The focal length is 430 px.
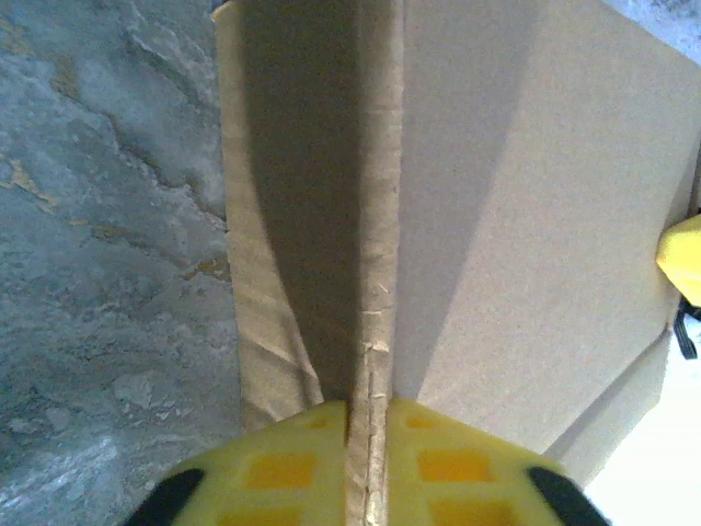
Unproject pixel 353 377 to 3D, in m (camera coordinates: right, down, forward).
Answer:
(-0.001, 0.023, 0.088)

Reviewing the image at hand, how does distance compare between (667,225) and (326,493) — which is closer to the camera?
(326,493)

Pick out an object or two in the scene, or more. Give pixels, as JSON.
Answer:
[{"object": "brown paper box", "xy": [526, 218]}]

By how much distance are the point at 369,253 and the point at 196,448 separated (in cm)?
7.5

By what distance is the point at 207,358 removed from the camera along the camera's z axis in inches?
4.41

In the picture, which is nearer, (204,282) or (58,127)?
(58,127)

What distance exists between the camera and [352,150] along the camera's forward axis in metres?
0.079

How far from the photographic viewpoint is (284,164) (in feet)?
0.302

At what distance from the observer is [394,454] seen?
0.220 ft

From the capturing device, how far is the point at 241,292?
112mm

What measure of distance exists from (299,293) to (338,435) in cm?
3.4

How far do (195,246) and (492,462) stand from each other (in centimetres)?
7.9

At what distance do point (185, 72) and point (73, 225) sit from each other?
41 millimetres

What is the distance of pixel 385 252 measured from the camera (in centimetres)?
8.2

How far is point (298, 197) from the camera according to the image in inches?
3.58

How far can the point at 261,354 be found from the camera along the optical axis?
112 millimetres

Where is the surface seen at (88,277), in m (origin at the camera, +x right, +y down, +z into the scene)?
(-0.052, 0.003, 0.083)

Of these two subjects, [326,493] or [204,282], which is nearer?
[326,493]
